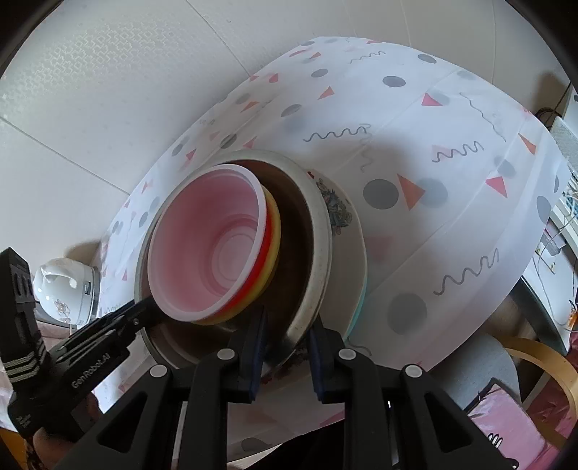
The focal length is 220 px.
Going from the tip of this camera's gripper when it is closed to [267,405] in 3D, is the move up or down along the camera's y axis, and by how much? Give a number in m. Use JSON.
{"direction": "down", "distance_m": 0.091}

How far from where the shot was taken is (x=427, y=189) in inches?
5.93

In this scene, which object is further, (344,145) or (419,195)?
(344,145)

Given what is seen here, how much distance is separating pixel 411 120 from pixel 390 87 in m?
0.071

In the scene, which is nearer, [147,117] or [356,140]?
[356,140]

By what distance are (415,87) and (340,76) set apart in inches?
4.17

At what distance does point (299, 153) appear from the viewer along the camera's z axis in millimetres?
218

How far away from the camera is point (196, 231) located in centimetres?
17.7

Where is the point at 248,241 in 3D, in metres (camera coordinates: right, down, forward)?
(-0.028, -0.007, 0.173)

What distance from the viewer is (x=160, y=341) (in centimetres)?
13.6

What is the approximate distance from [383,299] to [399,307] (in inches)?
0.52

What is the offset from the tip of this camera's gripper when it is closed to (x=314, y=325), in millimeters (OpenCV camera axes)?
(13, -2, -31)

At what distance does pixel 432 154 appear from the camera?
0.156m

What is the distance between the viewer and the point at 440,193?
0.474ft

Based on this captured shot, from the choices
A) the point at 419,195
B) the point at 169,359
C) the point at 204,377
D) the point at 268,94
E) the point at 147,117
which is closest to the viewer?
the point at 204,377

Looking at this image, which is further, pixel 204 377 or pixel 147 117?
pixel 147 117

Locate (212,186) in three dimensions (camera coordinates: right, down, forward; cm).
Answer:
(-5.6, -4.9, 16.1)

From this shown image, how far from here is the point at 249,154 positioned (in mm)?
153

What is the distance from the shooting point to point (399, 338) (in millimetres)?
130

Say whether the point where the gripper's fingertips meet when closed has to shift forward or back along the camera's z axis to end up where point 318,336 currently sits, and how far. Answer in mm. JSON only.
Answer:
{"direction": "back", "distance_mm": 40}

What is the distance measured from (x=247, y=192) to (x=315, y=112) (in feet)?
0.521

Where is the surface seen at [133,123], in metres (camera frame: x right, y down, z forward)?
(-0.298, -0.251, 0.310)

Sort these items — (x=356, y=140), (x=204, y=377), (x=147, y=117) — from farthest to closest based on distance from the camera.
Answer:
(x=147, y=117), (x=356, y=140), (x=204, y=377)

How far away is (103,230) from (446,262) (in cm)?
62.6

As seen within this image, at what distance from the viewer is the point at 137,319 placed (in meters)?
0.130

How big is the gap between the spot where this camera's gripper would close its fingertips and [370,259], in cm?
7.4

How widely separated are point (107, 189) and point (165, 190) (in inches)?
7.97
